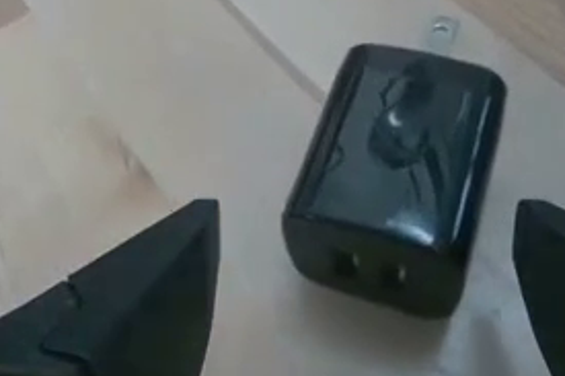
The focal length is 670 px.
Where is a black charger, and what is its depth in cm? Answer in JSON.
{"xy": [379, 220], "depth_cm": 10.6}
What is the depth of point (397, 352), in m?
0.124
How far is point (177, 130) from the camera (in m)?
0.157
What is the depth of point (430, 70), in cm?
12.1
